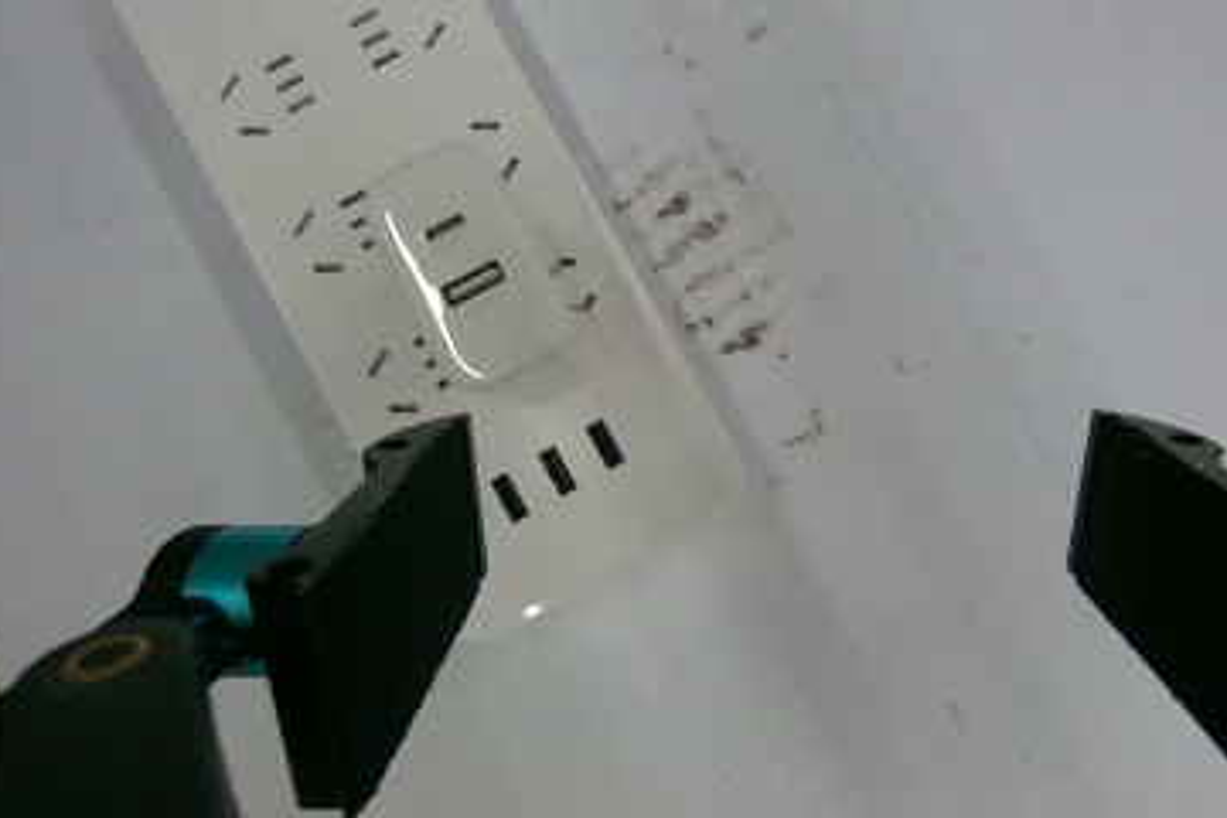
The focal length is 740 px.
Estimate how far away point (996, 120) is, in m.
0.229
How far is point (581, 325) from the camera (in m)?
0.192
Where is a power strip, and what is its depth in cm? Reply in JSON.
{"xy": [451, 277], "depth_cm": 13.1}
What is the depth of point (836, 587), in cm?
21.8
